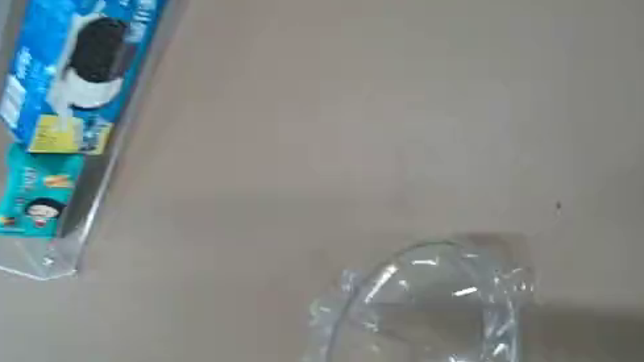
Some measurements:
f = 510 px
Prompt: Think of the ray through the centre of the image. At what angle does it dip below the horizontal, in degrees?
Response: 61

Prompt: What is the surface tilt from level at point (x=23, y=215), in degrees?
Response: 67

